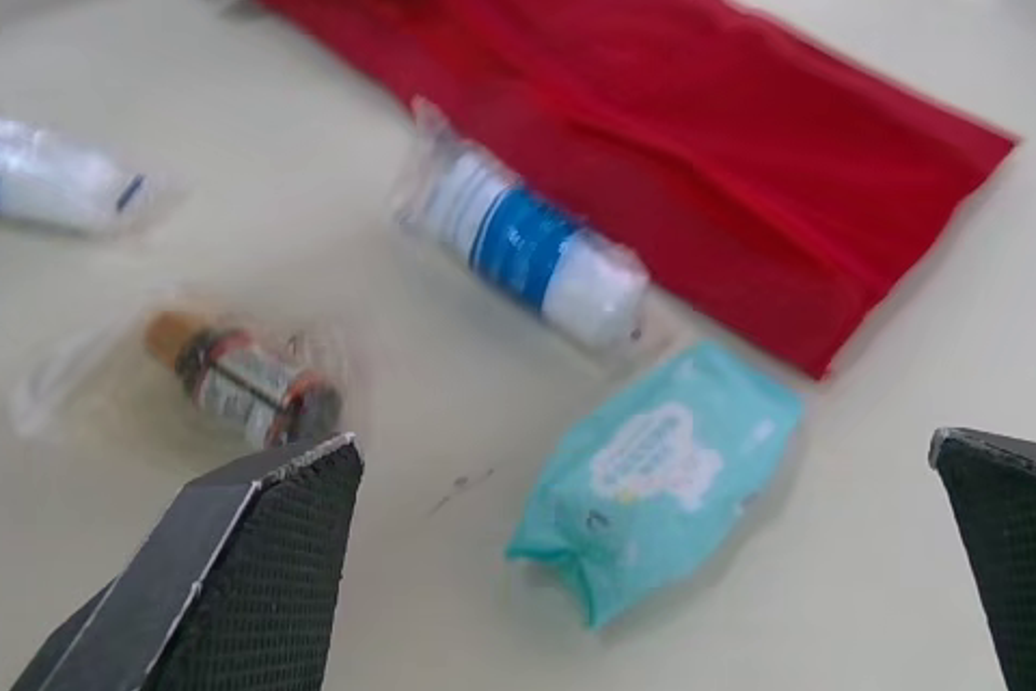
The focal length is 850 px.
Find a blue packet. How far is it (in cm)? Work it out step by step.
Position in the image: (648, 484)
Opposite edges: (583, 420), (727, 537)
Size in the image = sqrt((727 - 583)^2 + (537 - 420)^2) = 186 px
True size: about 5.2 cm
Depth = focal length * true size / size in the image = 850 * 5.2 / 186 = 23.8 cm
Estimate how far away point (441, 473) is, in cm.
25.5
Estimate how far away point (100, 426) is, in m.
0.248
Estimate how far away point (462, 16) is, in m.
0.376
